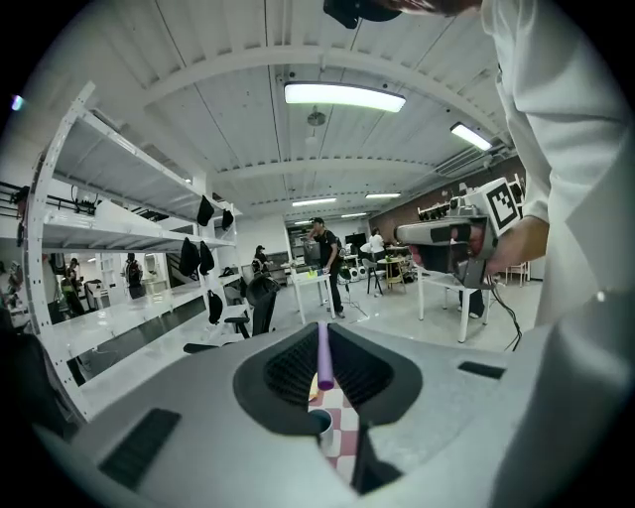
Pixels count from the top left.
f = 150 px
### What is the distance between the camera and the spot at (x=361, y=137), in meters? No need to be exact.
It's roughly 2.01 m from the lens.

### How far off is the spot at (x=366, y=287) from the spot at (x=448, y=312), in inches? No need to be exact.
It comes to 79 in.

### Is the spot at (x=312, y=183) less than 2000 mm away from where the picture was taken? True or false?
false

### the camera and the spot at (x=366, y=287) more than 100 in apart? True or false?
true

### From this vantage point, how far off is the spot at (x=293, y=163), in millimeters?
The camera is 2452 mm from the spot at (x=293, y=163).

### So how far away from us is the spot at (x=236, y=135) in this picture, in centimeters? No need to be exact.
Approximately 155 cm.

